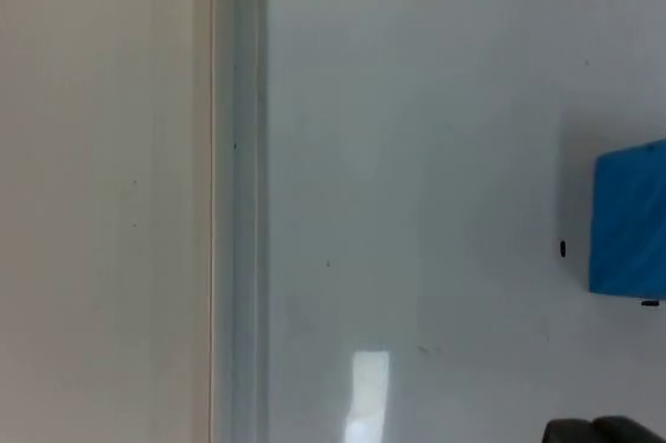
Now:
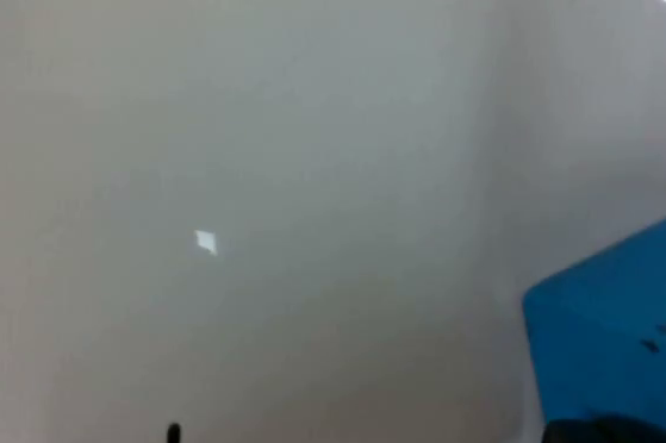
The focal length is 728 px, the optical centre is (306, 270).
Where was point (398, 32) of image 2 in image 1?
[625, 90]
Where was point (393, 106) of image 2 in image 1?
[627, 119]
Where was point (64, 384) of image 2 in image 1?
[512, 228]
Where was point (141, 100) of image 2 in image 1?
[532, 120]
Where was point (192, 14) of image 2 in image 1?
[548, 88]
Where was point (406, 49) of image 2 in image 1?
[629, 96]
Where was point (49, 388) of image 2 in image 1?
[507, 229]
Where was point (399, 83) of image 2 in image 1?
[628, 110]
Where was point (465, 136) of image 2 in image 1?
[660, 131]
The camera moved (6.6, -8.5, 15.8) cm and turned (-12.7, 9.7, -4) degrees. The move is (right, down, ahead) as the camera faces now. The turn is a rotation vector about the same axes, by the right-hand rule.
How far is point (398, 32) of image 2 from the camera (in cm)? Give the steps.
Match in image 1: (625, 90)
Lens distortion: small
Corrected for the turn = (625, 90) rotated by (12.7, -9.7, 4) degrees = (523, -57)
Disparity in x = 523 - 398 = 125 px
Pixels from centre = 523 - 306 = 217 px
Depth = (focal length * move right - pixels from centre * move ahead) / disparity = (728 * 6.6 - 217 * 15.8) / 125 = (4804.8 - 3428.6) / 125 = 1376.2 / 125 = 11.0 cm
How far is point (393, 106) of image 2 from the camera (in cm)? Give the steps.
Match in image 1: (627, 119)
Lens distortion: small
Corrected for the turn = (627, 119) rotated by (12.7, -9.7, 4) degrees = (520, -26)
Disparity in y = -26 - 106 = -132 px
Pixels from centre = -26 - 270 = -296 px
Depth = (focal length * move down - pixels from centre * move ahead) / disparity = (728 * (-8.5) - (-296) * 15.8) / (-132) = (-6188 - (-4676.8)) / (-132) = -1511.2 / (-132) = 11.4 cm
